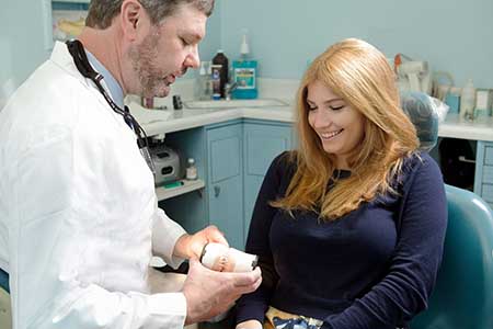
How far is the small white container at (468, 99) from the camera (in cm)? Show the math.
Edge pixels: (469, 79), (466, 119)
Real span ≈ 20.1 cm
Span in pixels = √((469 − 466)² + (119 − 79)²) = 40 px
Focal length ≈ 610 px
Depth = focal length × real span ÷ span in pixels = 610 × 20.1 ÷ 40 = 306.5 cm
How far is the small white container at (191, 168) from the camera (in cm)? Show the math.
Edge pixels: (191, 157), (191, 180)
Real span ≈ 11.5 cm
Span in pixels = 180 − 157 = 23 px
Depth = focal length × real span ÷ span in pixels = 610 × 11.5 ÷ 23 = 305.0 cm
